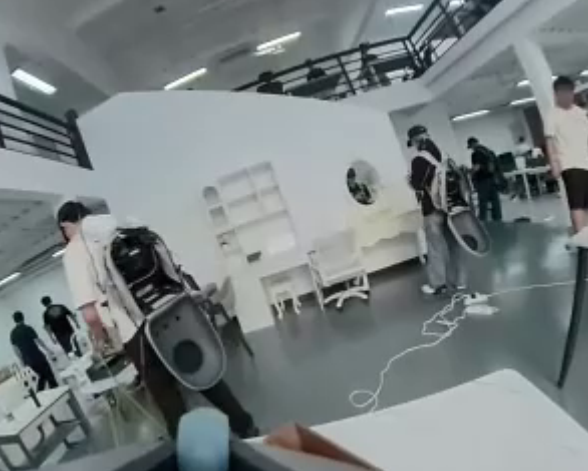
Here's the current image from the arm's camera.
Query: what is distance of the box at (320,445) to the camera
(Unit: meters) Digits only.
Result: 0.37
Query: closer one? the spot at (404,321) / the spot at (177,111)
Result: spot at (404,321)
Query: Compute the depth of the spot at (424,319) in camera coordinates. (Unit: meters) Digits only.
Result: 2.50
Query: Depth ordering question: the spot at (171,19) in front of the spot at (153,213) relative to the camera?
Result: Nope.
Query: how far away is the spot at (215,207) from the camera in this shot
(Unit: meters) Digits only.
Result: 3.73
